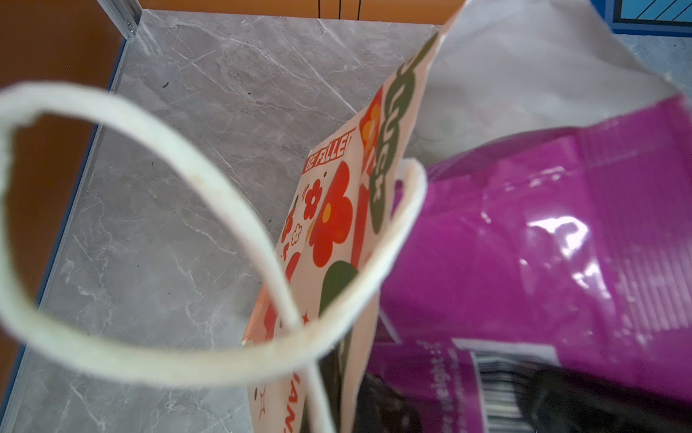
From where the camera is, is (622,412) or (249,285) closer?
(622,412)

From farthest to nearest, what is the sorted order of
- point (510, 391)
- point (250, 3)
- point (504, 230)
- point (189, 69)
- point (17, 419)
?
point (250, 3), point (189, 69), point (17, 419), point (510, 391), point (504, 230)

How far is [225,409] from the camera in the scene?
1.010 ft

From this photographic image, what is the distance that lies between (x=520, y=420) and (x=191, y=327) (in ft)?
1.134

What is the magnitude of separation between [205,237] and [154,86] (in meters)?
0.253

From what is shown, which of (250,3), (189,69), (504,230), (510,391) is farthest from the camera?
(250,3)

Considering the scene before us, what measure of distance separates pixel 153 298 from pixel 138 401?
101mm

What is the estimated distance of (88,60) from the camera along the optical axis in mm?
414

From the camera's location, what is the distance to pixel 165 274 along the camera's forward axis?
0.344 metres

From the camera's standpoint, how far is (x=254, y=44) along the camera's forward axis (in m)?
0.462

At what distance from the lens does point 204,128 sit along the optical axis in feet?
1.338

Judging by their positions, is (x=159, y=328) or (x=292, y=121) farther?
(x=292, y=121)

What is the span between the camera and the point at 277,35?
471 mm

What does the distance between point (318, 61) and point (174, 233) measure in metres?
0.335

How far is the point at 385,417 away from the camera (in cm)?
6.8

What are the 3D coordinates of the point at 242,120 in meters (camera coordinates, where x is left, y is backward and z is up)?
(0.158, -0.417, 0.137)

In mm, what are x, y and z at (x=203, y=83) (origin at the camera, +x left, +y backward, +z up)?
(227, -432, 198)

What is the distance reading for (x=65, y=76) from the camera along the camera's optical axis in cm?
38.0

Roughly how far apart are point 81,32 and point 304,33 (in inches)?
13.25

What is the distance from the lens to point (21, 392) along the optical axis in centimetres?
30.0

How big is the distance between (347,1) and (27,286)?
59.9 cm

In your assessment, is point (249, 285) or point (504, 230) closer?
point (504, 230)

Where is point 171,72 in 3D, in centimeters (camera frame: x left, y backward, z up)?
(27.9, -43.3, 21.5)
